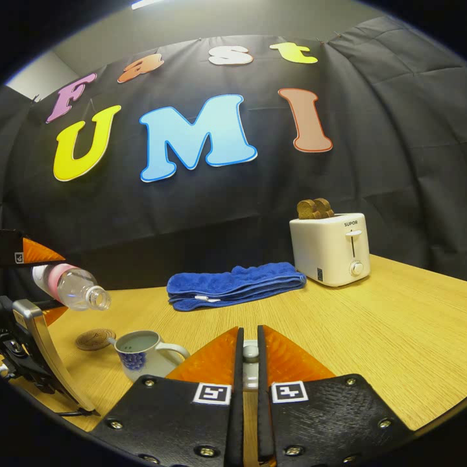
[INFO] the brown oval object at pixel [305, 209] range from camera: 511 mm.
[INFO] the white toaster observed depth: 395 mm.
